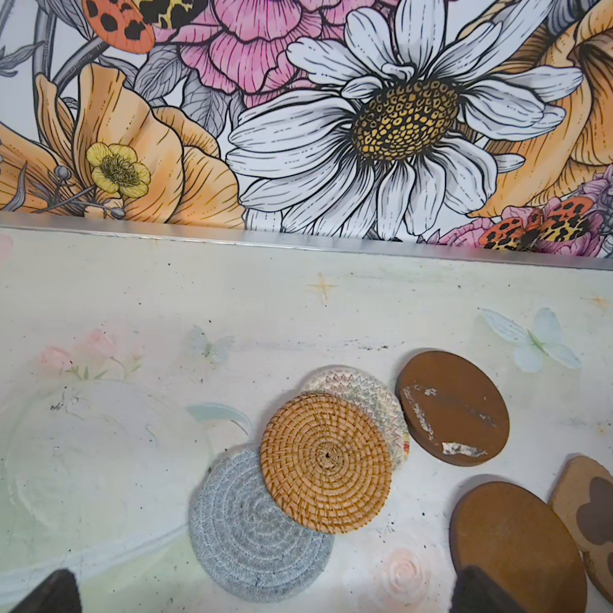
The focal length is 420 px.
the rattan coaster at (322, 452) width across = 10.7 centimetres
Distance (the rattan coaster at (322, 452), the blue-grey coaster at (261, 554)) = 8.8 centimetres
